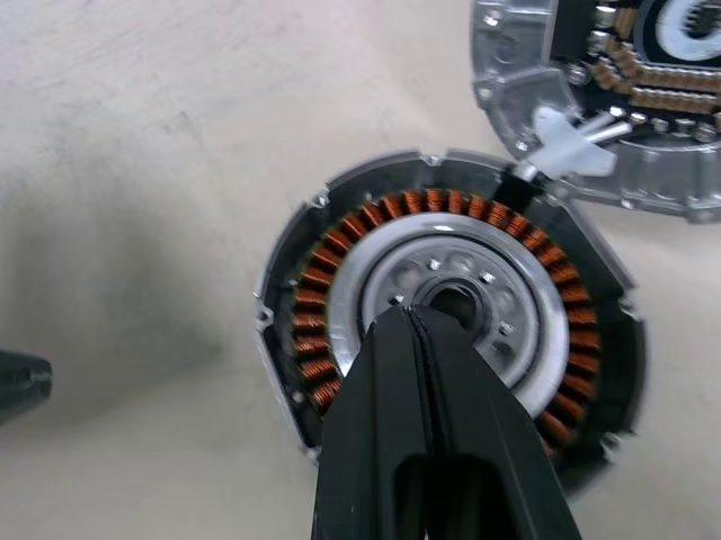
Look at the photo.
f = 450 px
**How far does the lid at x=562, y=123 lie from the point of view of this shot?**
4.2 in

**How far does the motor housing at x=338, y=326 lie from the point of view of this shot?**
4.1 in

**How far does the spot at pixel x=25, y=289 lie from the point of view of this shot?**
5.0 in

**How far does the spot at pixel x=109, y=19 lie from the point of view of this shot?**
6.8 in

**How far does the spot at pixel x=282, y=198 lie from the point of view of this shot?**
5.7 in

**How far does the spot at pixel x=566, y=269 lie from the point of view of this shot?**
4.6 in

